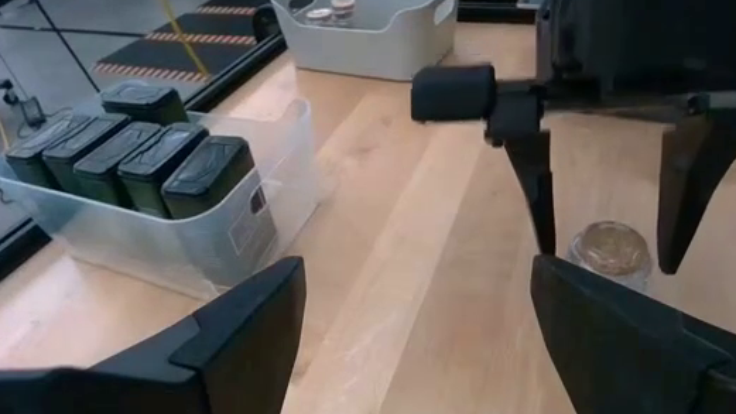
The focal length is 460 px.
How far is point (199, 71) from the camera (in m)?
2.749
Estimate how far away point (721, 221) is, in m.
0.302
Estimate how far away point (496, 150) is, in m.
0.390
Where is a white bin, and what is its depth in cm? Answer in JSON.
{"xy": [397, 40], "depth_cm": 45.8}
